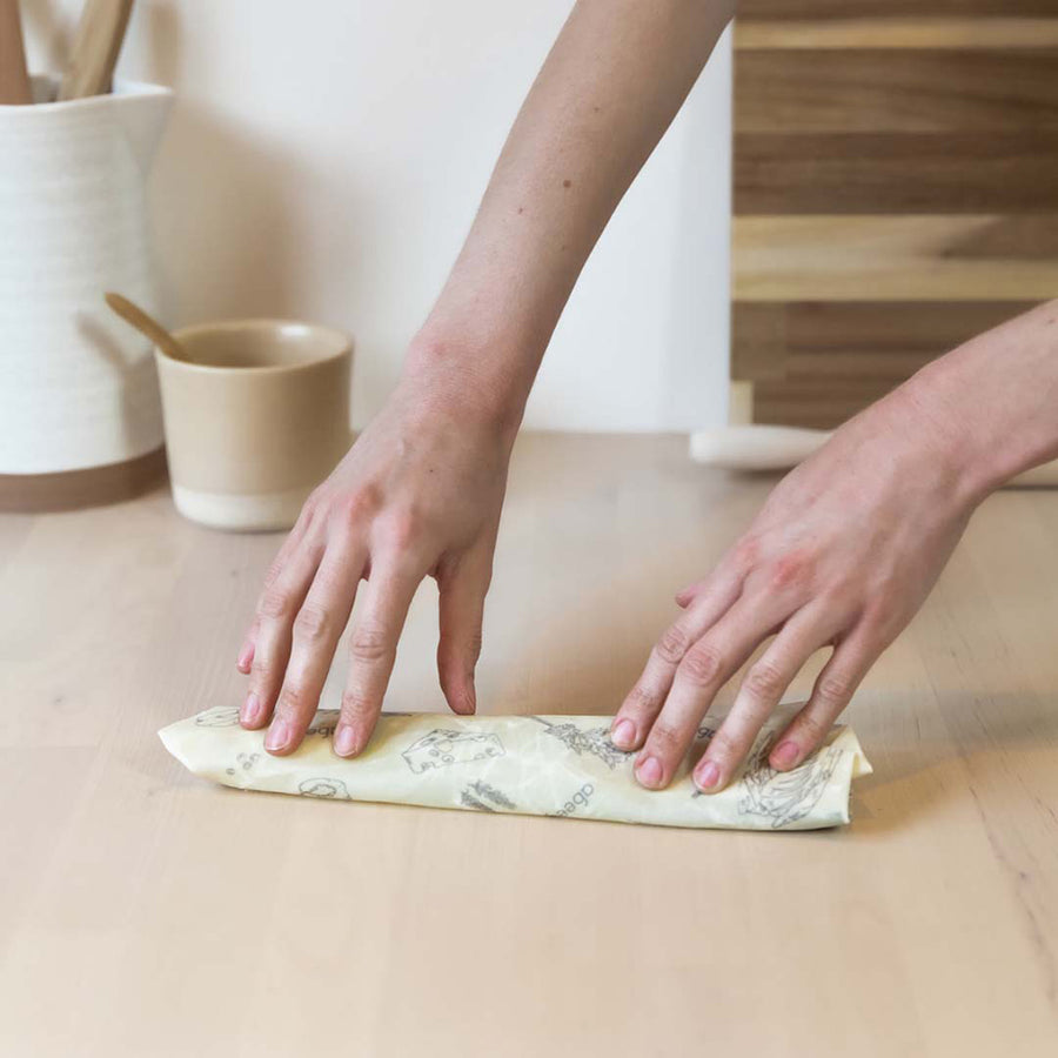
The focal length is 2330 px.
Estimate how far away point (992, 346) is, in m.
0.937
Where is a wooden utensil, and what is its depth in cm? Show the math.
Position in the image: (147, 327)
Edges: (104, 294), (193, 362)
Span in the image = √((193 - 104)² + (362 - 294)²) = 112 px
Physical span ≈ 5.9 cm
Depth = focal length · physical span / span in the image = 2330 · 5.9 / 112 = 122.7 cm
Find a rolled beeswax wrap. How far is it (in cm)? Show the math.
Position in the image: (523, 771)
Edges: (165, 742), (846, 789)
Span in the image = √((846 - 165)² + (789 - 742)²) = 683 px
Physical span ≈ 28.1 cm
Depth = focal length · physical span / span in the image = 2330 · 28.1 / 683 = 95.9 cm
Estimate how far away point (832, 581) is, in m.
0.930
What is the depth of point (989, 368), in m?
0.932
